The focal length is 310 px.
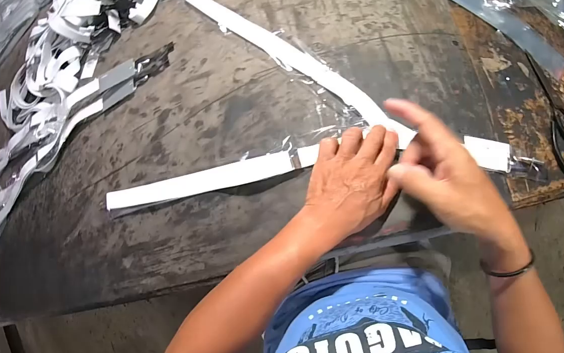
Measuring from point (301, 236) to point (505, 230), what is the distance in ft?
0.69

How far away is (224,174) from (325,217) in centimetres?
15.6

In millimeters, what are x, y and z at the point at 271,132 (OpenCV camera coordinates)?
(-16, -61, 424)

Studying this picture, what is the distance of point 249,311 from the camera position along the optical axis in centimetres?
29.8

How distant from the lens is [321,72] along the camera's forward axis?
421 mm

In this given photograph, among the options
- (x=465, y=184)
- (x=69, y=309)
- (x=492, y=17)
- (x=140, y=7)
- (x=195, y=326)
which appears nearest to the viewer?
(x=465, y=184)

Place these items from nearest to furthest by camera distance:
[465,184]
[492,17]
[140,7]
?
[465,184]
[492,17]
[140,7]

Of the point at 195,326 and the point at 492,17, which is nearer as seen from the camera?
the point at 195,326

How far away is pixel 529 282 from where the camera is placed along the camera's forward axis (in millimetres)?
214

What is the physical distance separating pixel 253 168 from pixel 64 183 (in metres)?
0.40

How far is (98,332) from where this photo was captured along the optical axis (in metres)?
1.29

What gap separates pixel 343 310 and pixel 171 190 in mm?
283

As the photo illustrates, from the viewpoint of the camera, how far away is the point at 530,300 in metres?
0.21

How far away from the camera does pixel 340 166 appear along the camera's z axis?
346 millimetres

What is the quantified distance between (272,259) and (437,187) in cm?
18.3

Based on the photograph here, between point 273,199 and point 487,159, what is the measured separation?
0.29m

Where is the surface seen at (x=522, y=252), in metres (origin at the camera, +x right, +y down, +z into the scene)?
(0.223, 0.062, 0.216)

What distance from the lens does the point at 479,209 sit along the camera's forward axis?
0.22 m

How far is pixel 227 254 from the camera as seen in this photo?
0.41 metres

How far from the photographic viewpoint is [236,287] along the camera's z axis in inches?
12.04

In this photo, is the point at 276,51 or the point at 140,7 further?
the point at 140,7

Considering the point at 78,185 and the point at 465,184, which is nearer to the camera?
the point at 465,184

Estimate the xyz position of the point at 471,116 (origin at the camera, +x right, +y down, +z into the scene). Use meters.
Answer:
(0.258, -0.095, 0.367)
